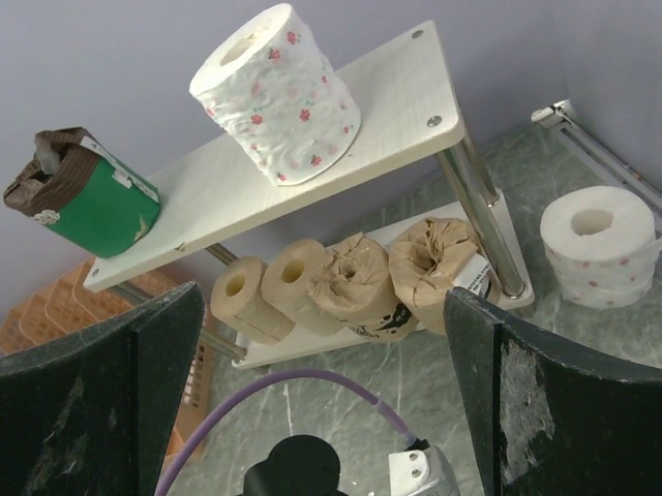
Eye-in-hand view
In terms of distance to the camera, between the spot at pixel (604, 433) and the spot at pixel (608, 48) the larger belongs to the spot at pixel (608, 48).
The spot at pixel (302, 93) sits 32.7 cm from the camera.
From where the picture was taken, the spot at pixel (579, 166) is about 64.2 cm away.
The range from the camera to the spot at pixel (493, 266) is 46.3 cm.
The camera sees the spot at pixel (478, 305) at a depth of 12.1 cm.
